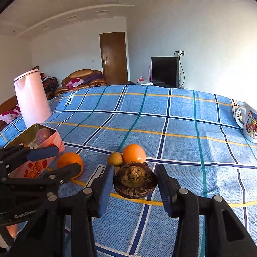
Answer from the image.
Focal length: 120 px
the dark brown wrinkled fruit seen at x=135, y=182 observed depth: 10.0 cm
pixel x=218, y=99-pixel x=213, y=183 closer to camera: pixel x=213, y=183
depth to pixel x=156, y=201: 13.4 cm
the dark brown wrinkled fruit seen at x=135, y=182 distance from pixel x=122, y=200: 6.6 cm
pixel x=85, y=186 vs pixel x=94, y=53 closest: pixel x=85, y=186
